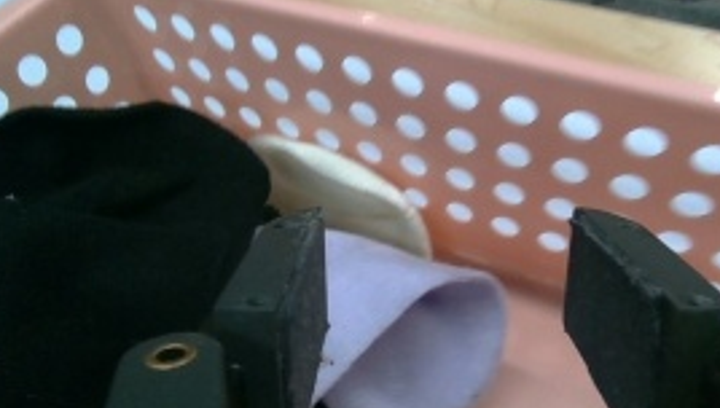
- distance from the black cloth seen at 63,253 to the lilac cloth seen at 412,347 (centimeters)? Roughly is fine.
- ~8 centimeters
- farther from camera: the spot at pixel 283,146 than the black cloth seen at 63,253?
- yes
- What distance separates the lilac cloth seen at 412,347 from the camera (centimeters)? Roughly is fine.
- ~15 centimeters
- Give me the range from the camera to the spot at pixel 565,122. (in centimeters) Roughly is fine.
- ~14 centimeters
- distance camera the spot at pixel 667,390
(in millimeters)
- ~69 millimeters
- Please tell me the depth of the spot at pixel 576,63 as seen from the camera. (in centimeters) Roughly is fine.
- ~13 centimeters
